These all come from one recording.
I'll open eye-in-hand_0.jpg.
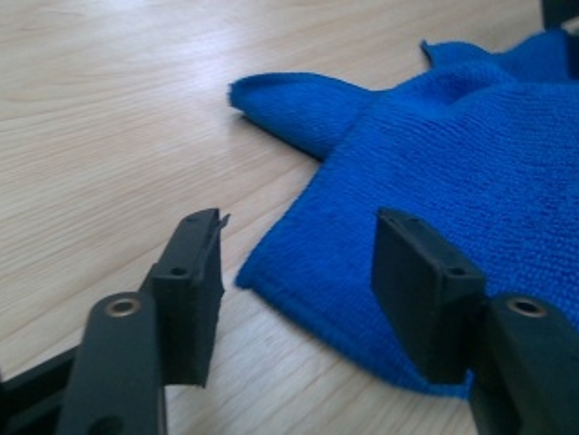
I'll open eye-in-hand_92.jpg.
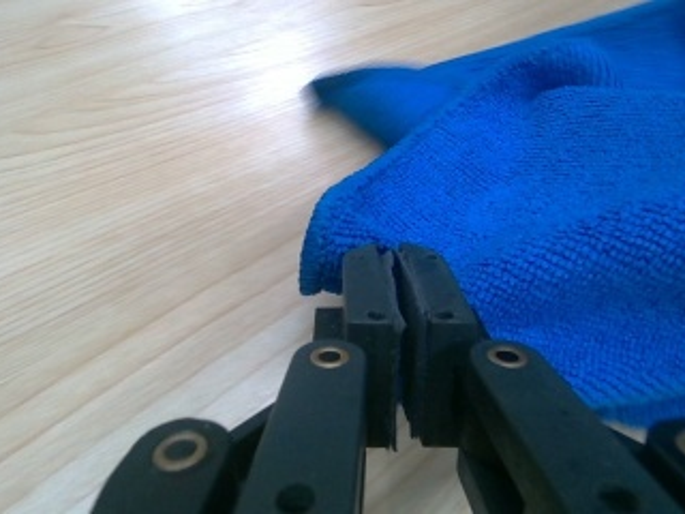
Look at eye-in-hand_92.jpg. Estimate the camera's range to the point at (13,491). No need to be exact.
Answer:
11 centimetres.
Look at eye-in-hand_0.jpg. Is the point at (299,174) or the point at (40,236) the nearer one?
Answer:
The point at (40,236) is in front.
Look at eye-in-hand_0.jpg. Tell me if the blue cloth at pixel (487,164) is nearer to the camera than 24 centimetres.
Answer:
Yes
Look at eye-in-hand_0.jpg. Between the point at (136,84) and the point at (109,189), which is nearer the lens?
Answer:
That's the point at (109,189).
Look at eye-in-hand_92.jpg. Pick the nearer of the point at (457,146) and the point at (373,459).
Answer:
The point at (373,459) is nearer the lens.
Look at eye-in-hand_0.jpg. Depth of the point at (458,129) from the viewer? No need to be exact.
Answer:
16 centimetres.
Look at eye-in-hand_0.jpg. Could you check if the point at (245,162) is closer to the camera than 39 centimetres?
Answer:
Yes
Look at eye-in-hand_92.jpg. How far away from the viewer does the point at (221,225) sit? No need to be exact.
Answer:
15 centimetres.
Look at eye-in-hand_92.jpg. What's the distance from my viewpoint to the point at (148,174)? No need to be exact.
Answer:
Close to 16 centimetres.
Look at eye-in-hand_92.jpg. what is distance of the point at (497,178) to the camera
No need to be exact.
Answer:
About 15 centimetres from the camera.
